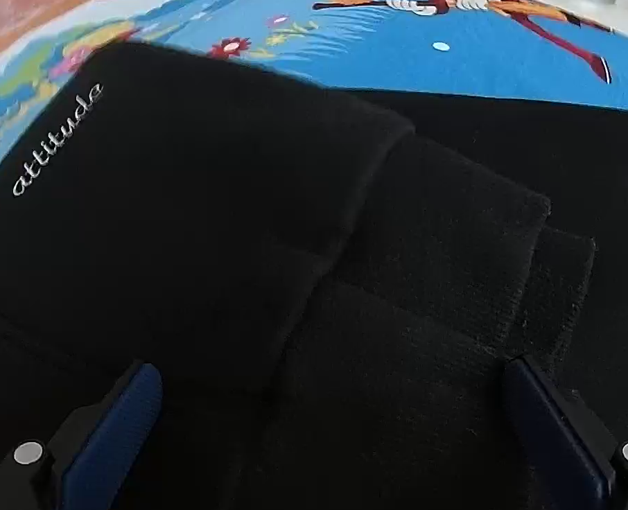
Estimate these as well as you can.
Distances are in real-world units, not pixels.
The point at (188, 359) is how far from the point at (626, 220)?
17.7 centimeters
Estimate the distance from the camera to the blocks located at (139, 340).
no blocks in this image
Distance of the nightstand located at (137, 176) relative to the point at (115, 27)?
not found
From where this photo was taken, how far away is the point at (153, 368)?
10.9 centimeters
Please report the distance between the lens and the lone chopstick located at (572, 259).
no lone chopstick visible
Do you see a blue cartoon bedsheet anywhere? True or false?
true
